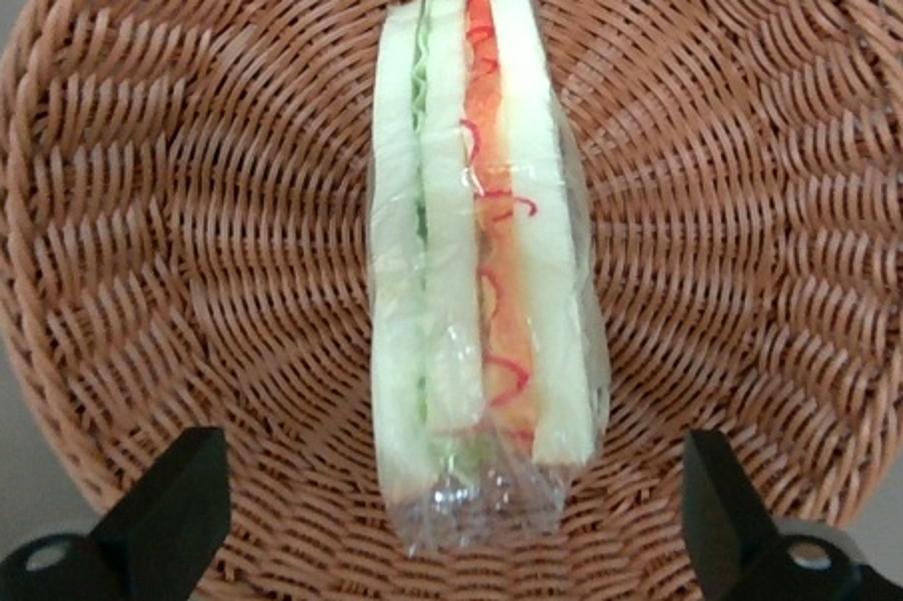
What left-right shift would put the TCP in line with the rough woven wicker basket near (792, 224)?
[A] right 0.107 m
[B] left 0.107 m
A
For a student exercise: find the displacement, in the gripper frame, from the fingertips to the sandwich near (484, 284).
[A] right 0.005 m, up 0.030 m, forward 0.016 m
[B] right 0.005 m, down 0.030 m, forward 0.016 m
A
To point my fingers straight at the rough woven wicker basket near (792, 224), up or down in my image?
[A] up
[B] down
A
